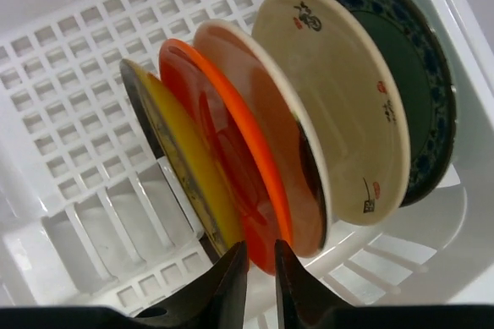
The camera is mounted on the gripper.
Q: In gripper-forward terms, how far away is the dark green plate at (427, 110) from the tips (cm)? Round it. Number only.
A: 7
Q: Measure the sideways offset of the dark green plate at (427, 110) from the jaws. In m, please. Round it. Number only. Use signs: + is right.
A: 0.09
